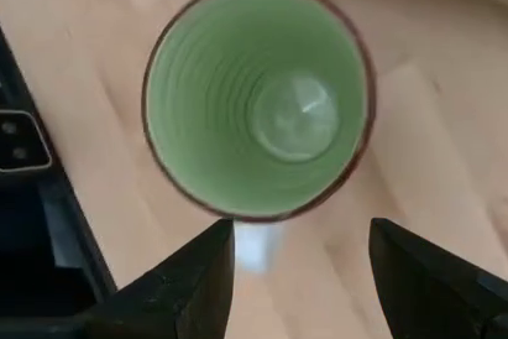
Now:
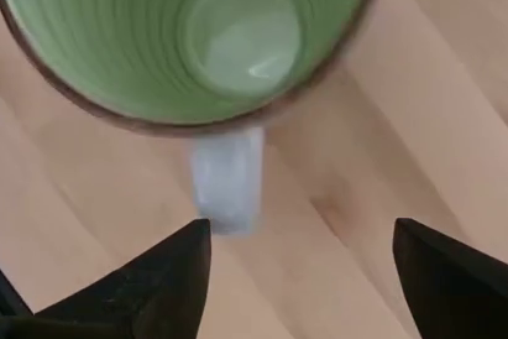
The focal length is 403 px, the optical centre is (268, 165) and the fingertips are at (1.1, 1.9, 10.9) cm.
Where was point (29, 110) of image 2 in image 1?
[134, 134]
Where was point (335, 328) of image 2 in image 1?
out of view
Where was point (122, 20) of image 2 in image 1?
[213, 115]
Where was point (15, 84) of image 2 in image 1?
[130, 114]
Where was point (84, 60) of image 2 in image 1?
[178, 141]
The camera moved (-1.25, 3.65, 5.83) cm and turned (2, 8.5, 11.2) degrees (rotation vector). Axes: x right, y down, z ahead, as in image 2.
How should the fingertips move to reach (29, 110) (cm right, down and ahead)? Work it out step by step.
Same point in image 1: (134, 134)
Lens distortion: small
Corrected for the turn = (134, 134) rotated by (-2, -8.5, -11.2) degrees = (62, 181)
Parallax in y = 181 - 110 = 71 px
Pixels from centre = 181 - 165 = 16 px
Depth = (focal length * move down - pixels from centre * move ahead) / parallax = (403 * 3.65 - 16 * 5.83) / 71 = (1470.95 - 93.28) / 71 = 1377.67 / 71 = 19.4 cm
Right of the camera ~ -11.7 cm
Down from the camera ~ -2.7 cm
Offset = (right, down, depth) - fingertips = (-11.7, -2.7, 19.4) - (1.1, 1.9, 10.9) = (-12.8, -4.6, 8.5) cm
Between the fingers? no
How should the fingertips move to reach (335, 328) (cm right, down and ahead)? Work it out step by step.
Same point in image 1: out of view, so can't triangulate
Estimated depth ~ 19.2 cm
Right of the camera = (x - centre x) * depth / focal length = (335 - 268) * 19.2 / 403 = 3.2 cm
Down from the camera = (y - centre y) * depth / focal length = (328 - 165) * 19.2 / 403 = 7.8 cm
Offset = (right, down, depth) - fingertips = (3.2, 7.8, 19.2) - (1.1, 1.9, 10.9) = (2.1, 5.9, 8.3) cm
Between the fingers? no
